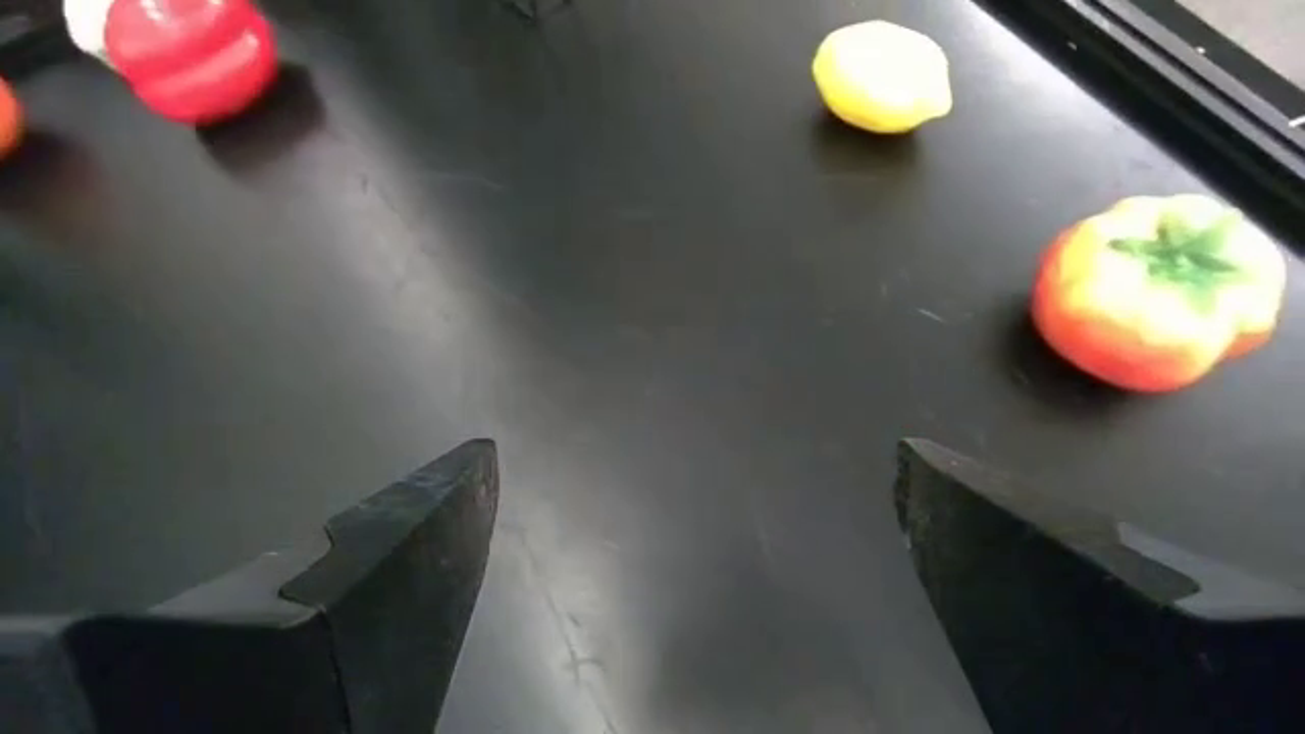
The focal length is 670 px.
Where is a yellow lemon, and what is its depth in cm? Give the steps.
Pixel: (881, 62)
Opposite edges: (814, 76), (947, 76)
Span in the image = 947 - 814 = 133 px
Actual span ≈ 6.4 cm
Distance from the camera = focal length · actual span / span in the image = 670 · 6.4 / 133 = 32.2 cm
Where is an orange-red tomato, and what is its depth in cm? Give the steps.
Pixel: (1163, 274)
Opposite edges: (1115, 206), (1203, 374)
Span in the image = √((1203 - 1115)² + (374 - 206)²) = 190 px
Actual span ≈ 7.3 cm
Distance from the camera = focal length · actual span / span in the image = 670 · 7.3 / 190 = 25.7 cm
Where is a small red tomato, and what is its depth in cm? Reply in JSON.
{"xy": [192, 47], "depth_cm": 36.8}
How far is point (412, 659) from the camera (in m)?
0.077
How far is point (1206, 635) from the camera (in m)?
0.054
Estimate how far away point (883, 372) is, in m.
0.308
